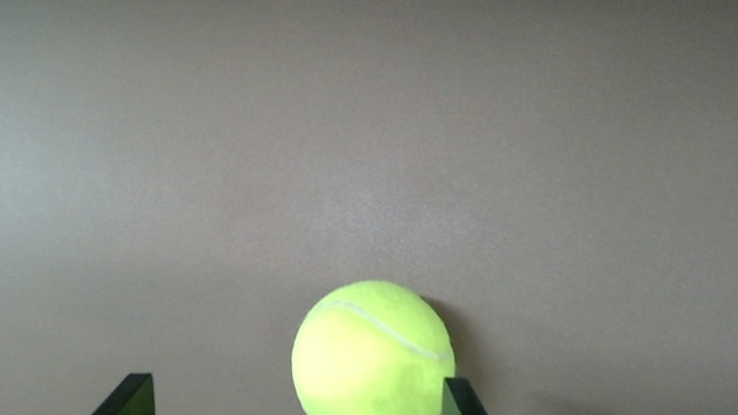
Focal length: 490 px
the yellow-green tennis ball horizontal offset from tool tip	Right 0.025 m
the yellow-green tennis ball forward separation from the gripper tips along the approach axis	0.020 m
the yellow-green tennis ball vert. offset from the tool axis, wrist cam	Up 0.005 m
